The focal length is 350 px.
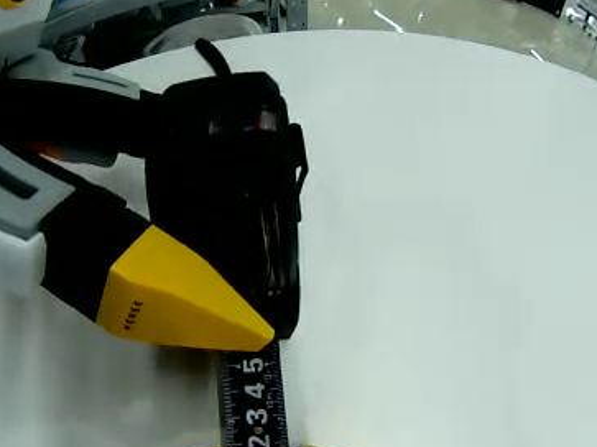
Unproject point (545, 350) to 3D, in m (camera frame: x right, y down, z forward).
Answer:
(0.128, 0.057, 0.136)

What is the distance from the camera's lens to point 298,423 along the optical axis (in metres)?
0.12

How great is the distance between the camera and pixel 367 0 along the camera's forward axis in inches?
93.01

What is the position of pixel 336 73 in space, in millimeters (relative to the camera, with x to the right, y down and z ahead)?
(31, -118, 254)

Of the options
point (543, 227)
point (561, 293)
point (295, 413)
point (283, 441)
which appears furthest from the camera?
point (543, 227)

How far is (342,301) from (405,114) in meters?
0.15

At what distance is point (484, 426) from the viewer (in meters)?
0.12

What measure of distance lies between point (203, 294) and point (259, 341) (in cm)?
2.2

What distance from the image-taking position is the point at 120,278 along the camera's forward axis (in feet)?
0.24

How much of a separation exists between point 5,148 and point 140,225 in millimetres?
52

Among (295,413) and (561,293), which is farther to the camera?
(561,293)

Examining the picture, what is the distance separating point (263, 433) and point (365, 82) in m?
0.24

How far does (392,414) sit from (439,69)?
274 millimetres

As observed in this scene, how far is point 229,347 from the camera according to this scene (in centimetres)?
9.3

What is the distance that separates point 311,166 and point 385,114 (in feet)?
0.24

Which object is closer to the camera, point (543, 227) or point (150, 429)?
point (150, 429)

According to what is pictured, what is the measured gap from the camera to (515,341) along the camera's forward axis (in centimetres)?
13.9

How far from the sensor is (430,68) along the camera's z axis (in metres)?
0.27

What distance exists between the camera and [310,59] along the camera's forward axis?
0.870 feet

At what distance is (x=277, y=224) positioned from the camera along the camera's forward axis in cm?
10.2

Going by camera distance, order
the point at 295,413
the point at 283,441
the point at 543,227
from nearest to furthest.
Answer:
the point at 283,441 < the point at 295,413 < the point at 543,227

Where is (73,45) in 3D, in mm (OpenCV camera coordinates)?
(-839, -754, 1027)

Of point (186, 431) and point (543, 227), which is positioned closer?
point (186, 431)
